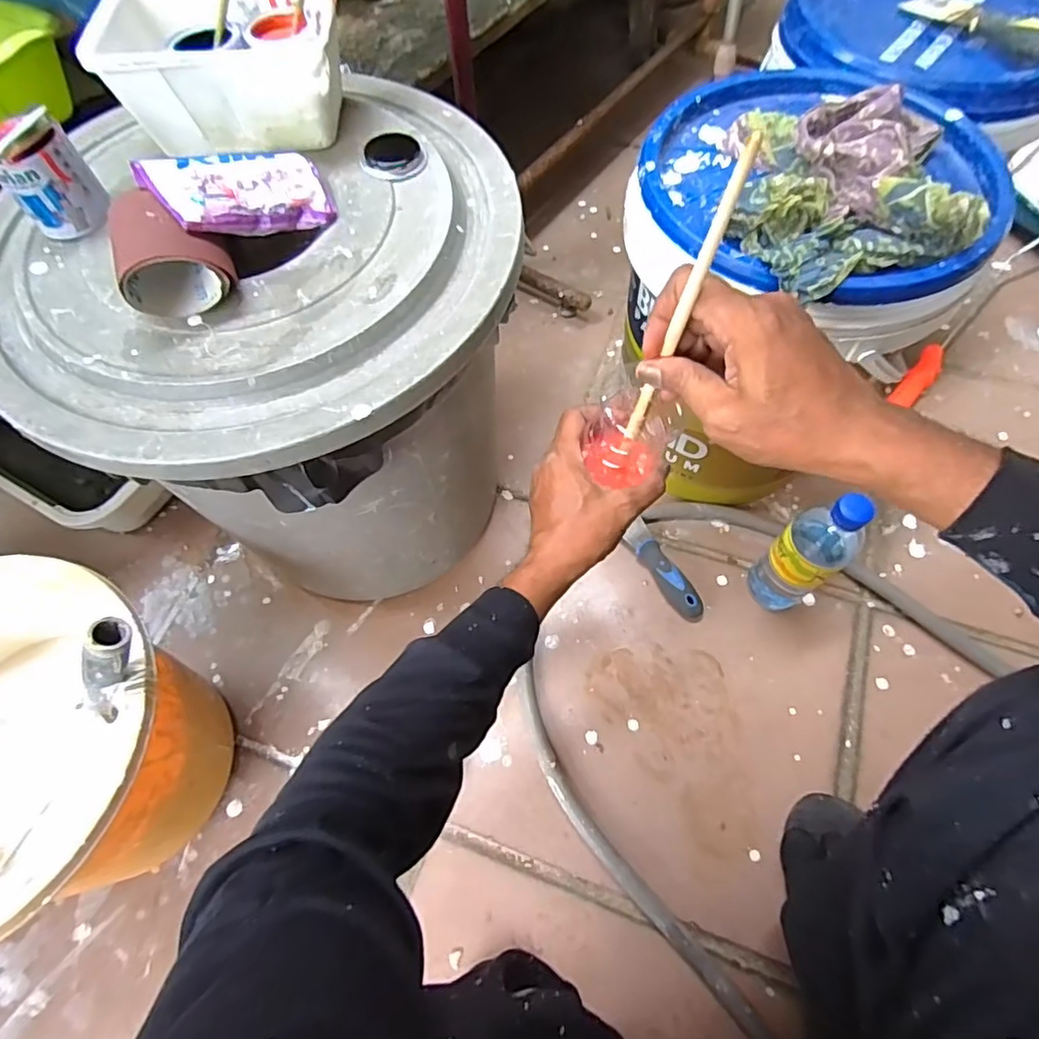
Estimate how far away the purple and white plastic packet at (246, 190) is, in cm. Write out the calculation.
Edges: (137, 186), (320, 177)
Physical size ≈ 13.0 cm
Size in pixels = √((320 - 137)² + (186 - 177)²) = 183 px
Focal length ≈ 580 px
Distance from the camera = focal length × physical size / size in pixels = 580 × 13.0 / 183 = 41.2 cm
